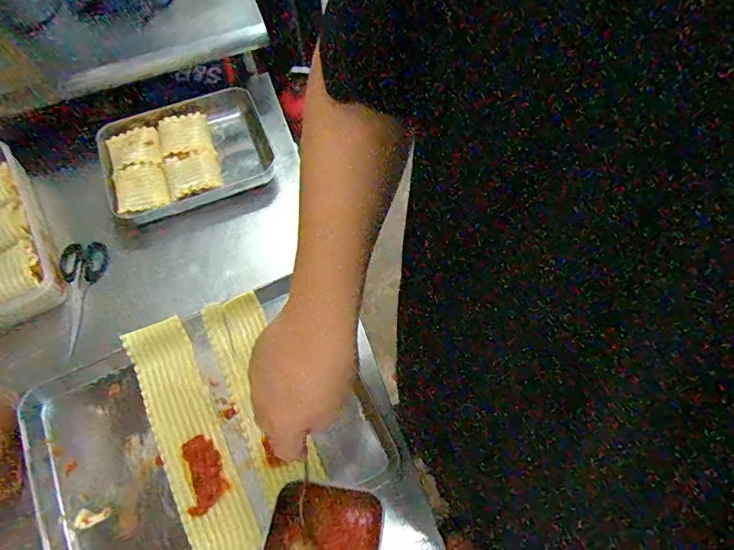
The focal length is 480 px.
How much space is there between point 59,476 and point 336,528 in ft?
1.148

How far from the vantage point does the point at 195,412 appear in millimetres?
615

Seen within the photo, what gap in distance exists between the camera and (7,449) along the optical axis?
1.852 ft

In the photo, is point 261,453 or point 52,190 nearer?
point 261,453

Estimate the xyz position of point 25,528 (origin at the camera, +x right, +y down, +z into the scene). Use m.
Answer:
(-0.387, 0.288, 0.547)

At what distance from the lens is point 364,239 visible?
1.384 feet

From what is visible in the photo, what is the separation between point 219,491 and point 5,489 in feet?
0.798

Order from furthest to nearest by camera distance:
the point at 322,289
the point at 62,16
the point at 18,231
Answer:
the point at 62,16
the point at 18,231
the point at 322,289

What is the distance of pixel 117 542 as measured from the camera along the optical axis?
549 mm

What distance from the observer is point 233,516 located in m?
0.550

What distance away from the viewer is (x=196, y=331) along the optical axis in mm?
643

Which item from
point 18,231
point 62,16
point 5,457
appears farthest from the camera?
point 62,16

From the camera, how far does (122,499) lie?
57.2 cm

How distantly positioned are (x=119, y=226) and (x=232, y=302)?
0.208 metres

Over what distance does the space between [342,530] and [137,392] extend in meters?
0.326

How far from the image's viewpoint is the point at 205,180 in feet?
2.418

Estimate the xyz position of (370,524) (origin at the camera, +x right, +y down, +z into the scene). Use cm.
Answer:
(0.3, 24.3, 46.8)

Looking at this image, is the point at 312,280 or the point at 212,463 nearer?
the point at 312,280

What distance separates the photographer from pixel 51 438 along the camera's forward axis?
22.88 inches

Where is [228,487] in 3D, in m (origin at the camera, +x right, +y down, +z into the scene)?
(-0.163, 0.249, 0.565)

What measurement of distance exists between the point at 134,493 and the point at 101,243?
0.342m

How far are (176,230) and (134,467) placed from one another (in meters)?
0.330
